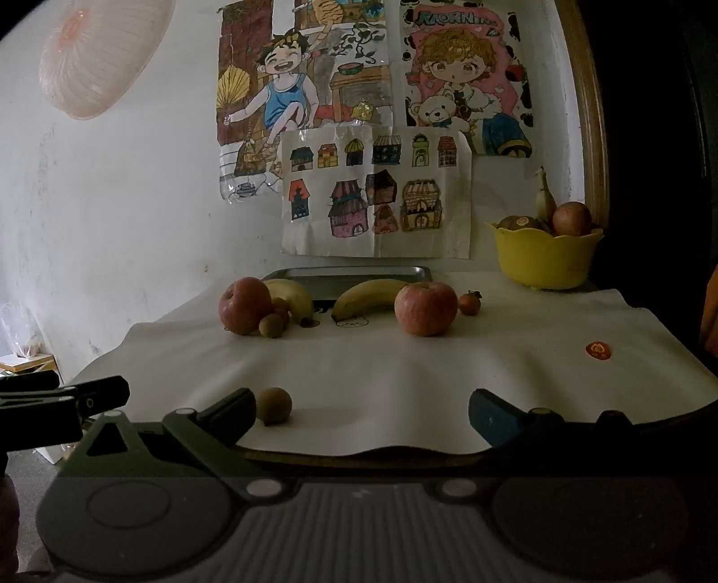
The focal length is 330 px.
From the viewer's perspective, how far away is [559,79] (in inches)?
19.51

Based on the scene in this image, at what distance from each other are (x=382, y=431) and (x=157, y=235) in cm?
74.2

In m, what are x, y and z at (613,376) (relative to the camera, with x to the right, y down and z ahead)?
(0.242, 0.065, 0.250)

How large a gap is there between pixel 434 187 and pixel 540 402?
487 mm

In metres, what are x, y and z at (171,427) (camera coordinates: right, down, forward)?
(-0.053, 0.032, 0.076)

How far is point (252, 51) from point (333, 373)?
68.7 centimetres

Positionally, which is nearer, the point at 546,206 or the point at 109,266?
the point at 546,206

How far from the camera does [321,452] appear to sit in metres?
0.21

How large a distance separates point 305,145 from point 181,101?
13.60 inches

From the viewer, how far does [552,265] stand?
456 mm

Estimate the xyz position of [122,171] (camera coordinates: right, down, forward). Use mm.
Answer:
(-617, -355, 636)

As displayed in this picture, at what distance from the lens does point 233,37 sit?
516 millimetres

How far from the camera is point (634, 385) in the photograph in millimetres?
230

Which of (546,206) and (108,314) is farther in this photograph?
(108,314)

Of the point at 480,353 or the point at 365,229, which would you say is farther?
the point at 365,229

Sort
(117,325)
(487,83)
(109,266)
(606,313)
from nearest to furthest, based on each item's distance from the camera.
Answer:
(606,313), (487,83), (109,266), (117,325)

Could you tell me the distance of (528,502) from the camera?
4.6cm

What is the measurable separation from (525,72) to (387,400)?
2.289 ft

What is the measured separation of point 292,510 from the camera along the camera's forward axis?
47 mm

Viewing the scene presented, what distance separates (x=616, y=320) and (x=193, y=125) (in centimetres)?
88.0

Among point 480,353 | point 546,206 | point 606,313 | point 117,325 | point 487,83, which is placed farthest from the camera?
point 117,325

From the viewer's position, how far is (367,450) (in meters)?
0.21

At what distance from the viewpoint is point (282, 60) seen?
1.762ft
